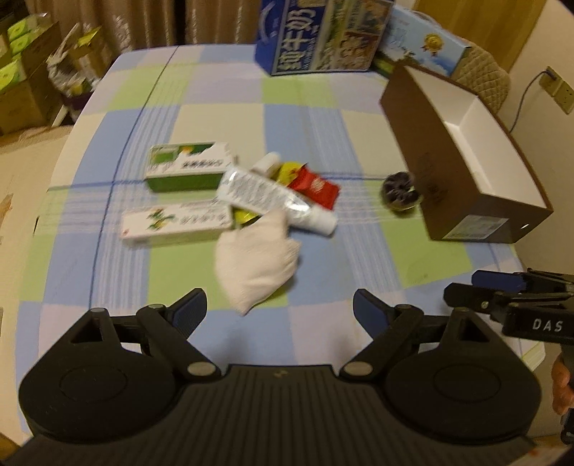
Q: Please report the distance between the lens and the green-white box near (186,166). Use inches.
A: I'd estimate 12.2 in.
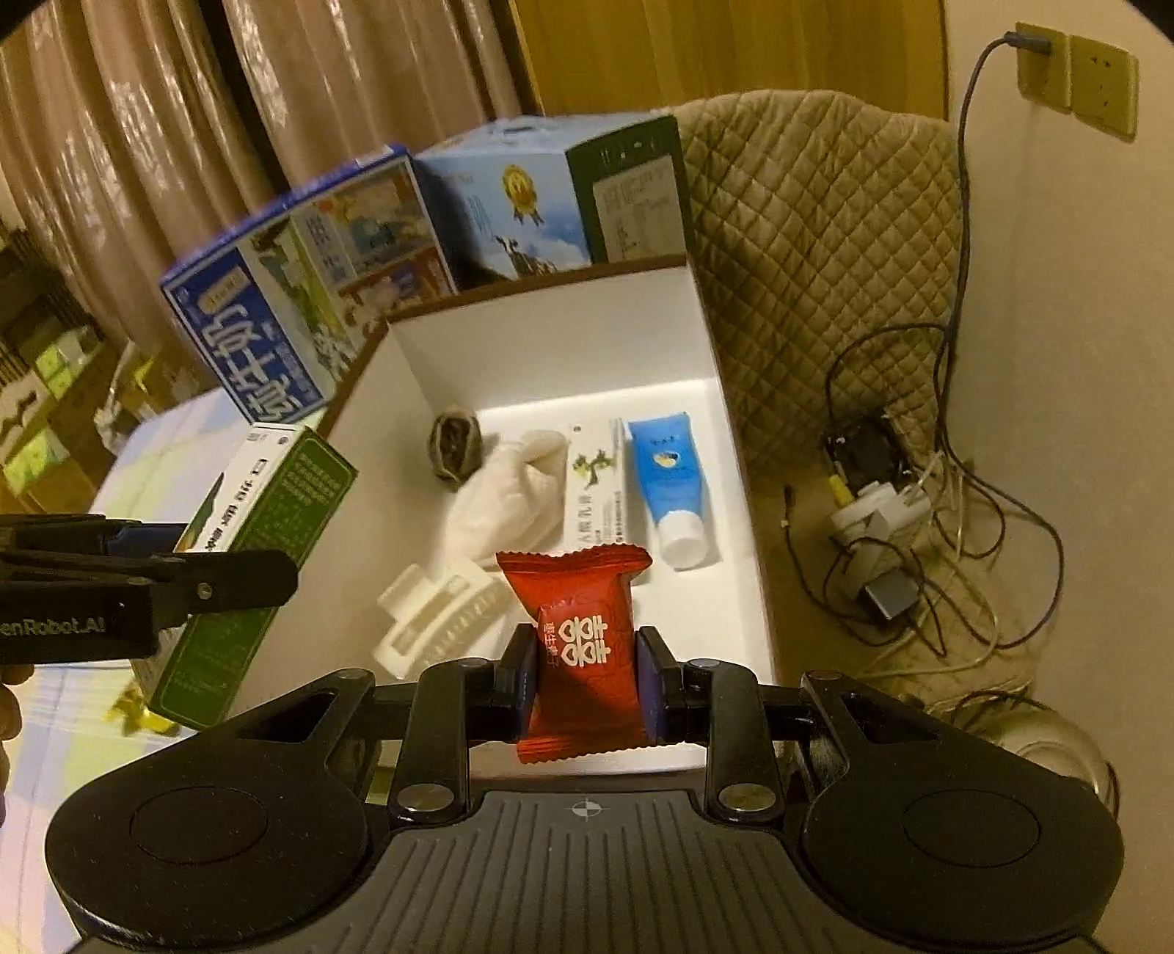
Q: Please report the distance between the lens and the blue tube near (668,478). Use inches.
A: I'd estimate 14.6 in.
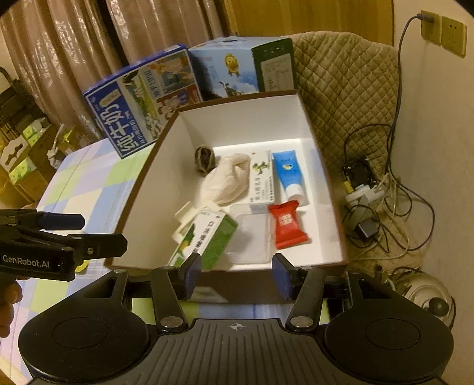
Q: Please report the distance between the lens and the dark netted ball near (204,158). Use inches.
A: I'd estimate 16.5 in.
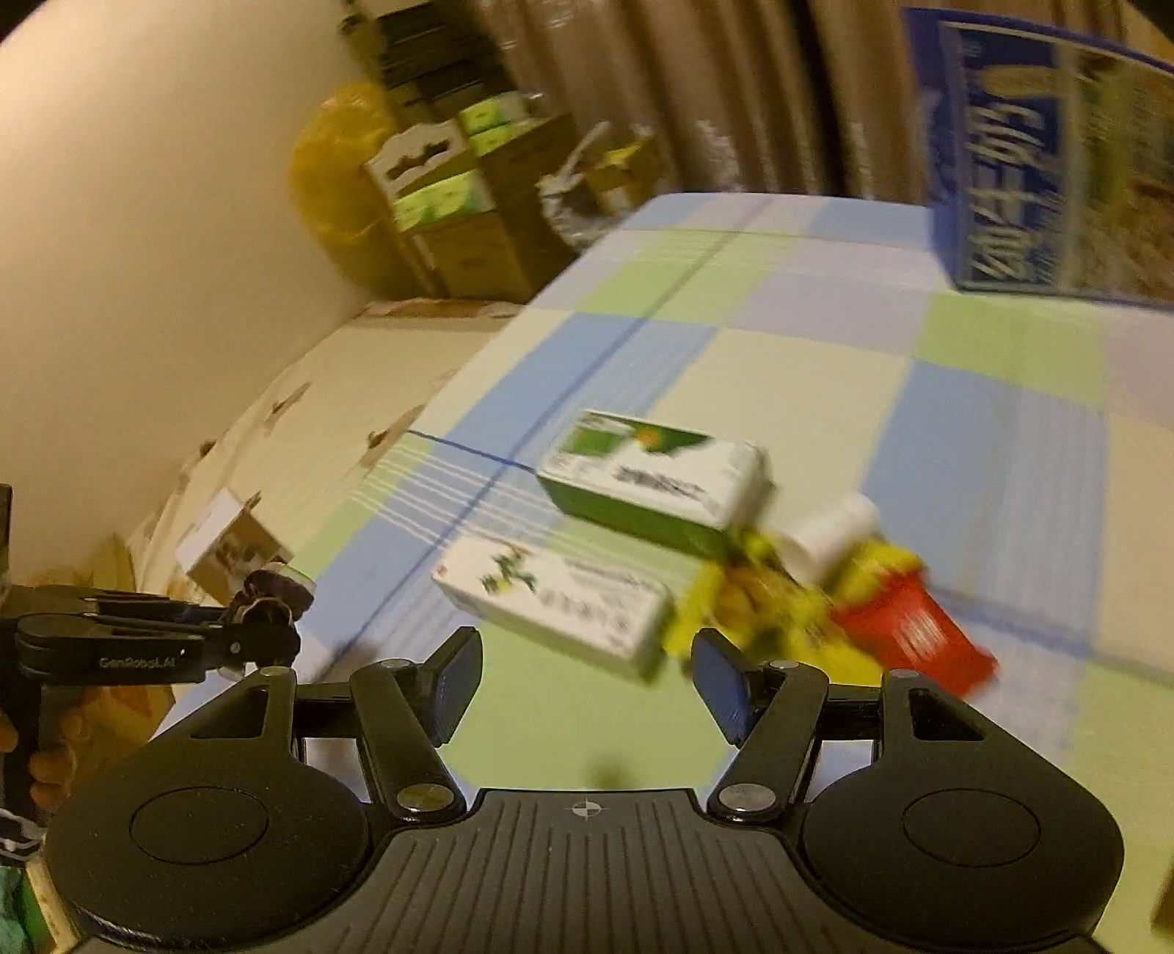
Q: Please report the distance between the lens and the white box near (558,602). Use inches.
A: I'd estimate 9.9 in.
